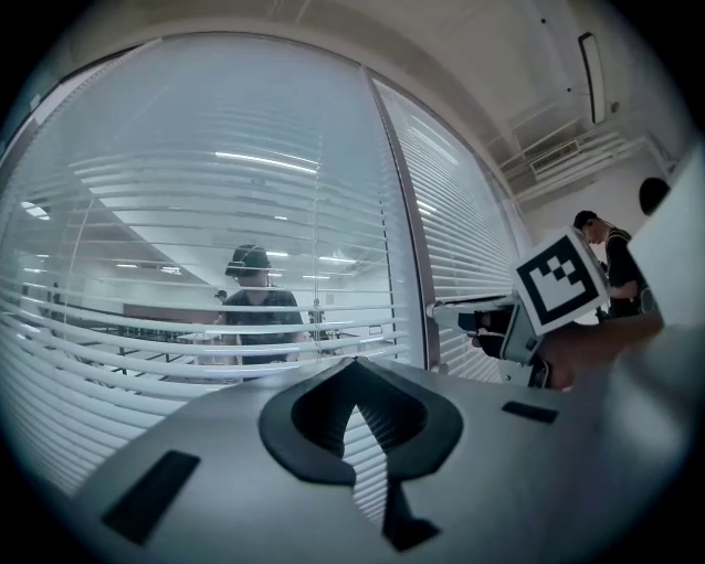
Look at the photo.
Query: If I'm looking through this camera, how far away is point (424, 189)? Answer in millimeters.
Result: 361 mm
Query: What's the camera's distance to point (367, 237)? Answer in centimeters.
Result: 24.0 cm
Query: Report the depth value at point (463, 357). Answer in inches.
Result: 12.3 in
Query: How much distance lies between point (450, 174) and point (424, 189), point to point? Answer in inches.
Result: 10.9 in
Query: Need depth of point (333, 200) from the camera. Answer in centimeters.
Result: 22.3 cm
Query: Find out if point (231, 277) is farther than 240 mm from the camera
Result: no
